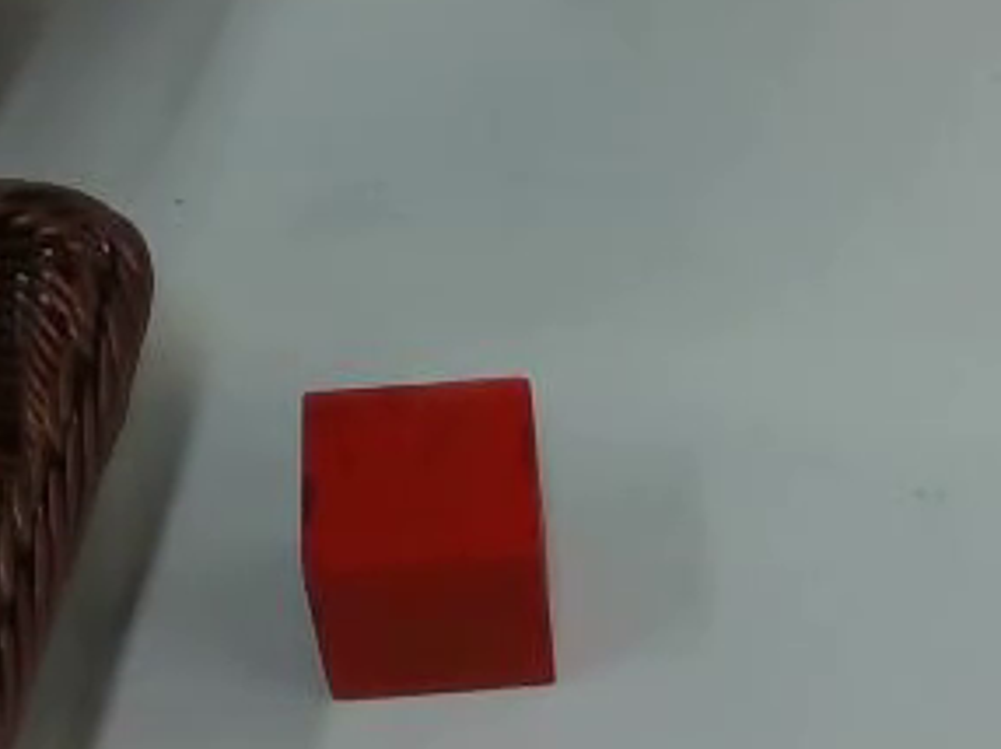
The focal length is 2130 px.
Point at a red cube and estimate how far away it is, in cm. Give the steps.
Location: (421, 509)
Endpoints: (411, 385), (434, 689)
Apparent span = sqrt((434 - 411)^2 + (689 - 385)^2) = 305 px
Real span ≈ 6.6 cm
Depth = focal length * real span / apparent span = 2130 * 6.6 / 305 = 46.1 cm
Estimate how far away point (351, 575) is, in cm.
43.2
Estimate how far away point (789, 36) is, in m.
0.60
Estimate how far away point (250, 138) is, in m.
0.59
